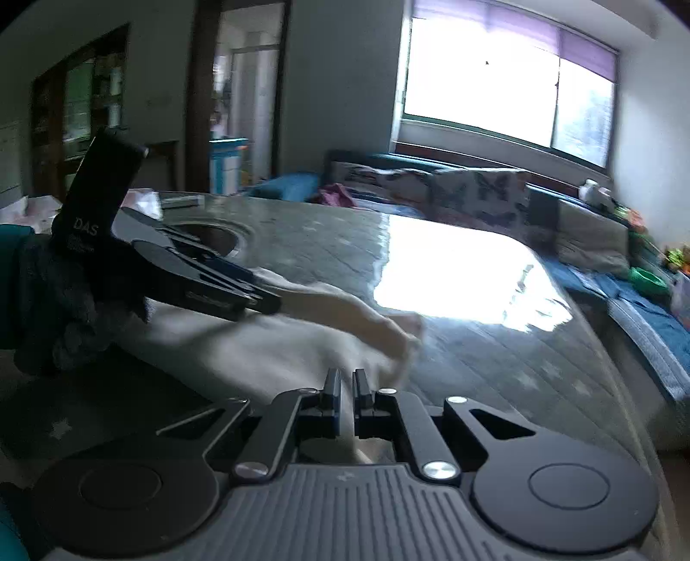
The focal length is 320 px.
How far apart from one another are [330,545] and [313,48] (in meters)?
2.335

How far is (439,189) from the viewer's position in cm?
173.1

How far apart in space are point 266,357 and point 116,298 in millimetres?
111

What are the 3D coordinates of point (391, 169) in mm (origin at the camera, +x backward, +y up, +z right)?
(-1856, 800, 291)

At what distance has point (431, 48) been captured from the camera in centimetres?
201.5

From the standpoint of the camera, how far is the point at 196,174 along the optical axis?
2.241 metres

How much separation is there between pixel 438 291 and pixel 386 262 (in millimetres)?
91

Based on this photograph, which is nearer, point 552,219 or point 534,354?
point 534,354

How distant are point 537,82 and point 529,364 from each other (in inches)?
116.12

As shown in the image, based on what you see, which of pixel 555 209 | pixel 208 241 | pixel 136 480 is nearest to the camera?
pixel 136 480

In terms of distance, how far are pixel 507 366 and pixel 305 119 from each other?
2.095 metres

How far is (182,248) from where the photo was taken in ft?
0.794

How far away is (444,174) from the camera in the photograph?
170.6 cm

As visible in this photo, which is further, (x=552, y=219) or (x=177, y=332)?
(x=552, y=219)

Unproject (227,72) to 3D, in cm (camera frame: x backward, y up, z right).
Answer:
(-299.3, 275.5, -141.7)

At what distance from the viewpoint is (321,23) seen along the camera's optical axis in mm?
1529

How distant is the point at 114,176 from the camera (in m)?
0.138

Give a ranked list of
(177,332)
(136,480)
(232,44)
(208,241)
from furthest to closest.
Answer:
(232,44) → (208,241) → (177,332) → (136,480)

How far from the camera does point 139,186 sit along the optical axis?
2212 mm

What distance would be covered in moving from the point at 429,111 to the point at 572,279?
183.2 cm

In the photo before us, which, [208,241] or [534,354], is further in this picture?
[208,241]

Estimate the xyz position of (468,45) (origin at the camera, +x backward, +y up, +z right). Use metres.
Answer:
(-1.916, 2.140, 1.048)

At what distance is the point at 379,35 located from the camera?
152.2 centimetres
